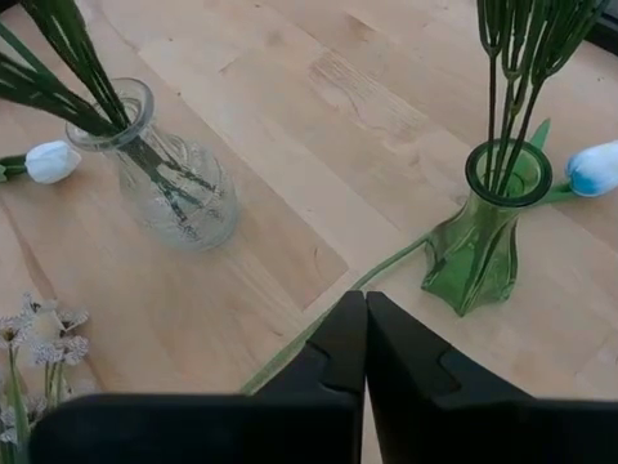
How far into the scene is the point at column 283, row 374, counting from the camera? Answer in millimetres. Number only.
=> 63
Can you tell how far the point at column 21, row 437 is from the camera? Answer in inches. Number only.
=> 10
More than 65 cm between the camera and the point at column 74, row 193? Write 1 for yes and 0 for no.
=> 0
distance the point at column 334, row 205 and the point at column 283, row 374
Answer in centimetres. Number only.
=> 27
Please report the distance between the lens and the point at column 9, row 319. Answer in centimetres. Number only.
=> 33
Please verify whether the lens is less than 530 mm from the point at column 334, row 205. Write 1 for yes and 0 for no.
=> 1
